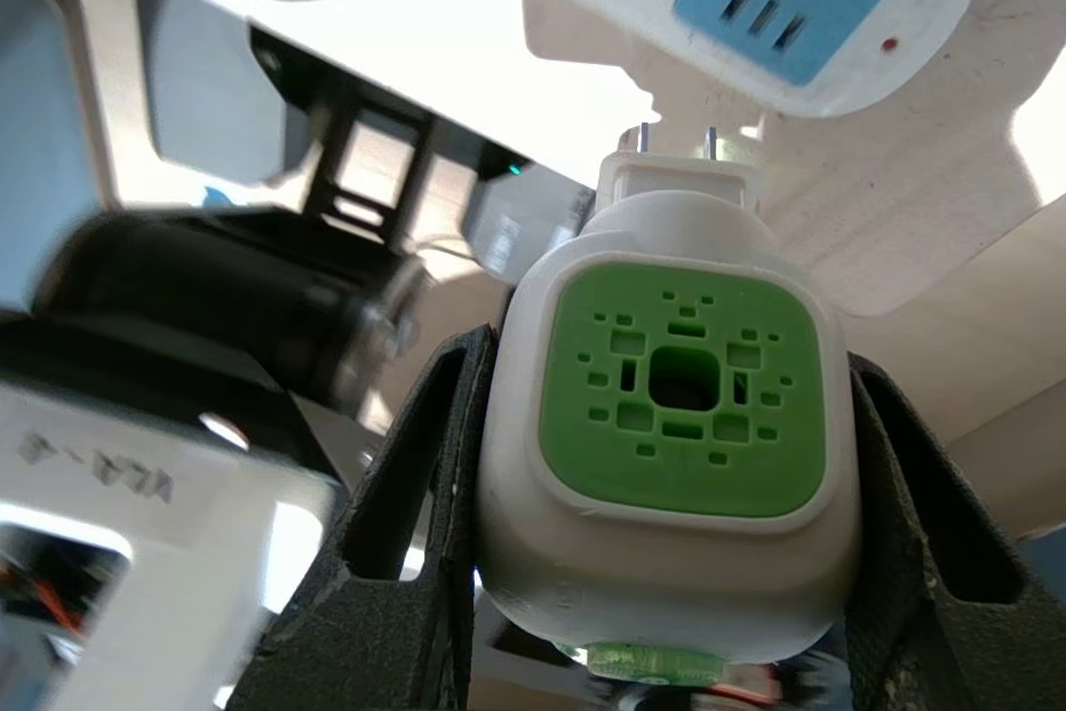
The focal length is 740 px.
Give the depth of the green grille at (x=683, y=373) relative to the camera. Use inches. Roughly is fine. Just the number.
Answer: 4
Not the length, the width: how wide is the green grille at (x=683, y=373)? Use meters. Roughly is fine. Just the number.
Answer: 0.04
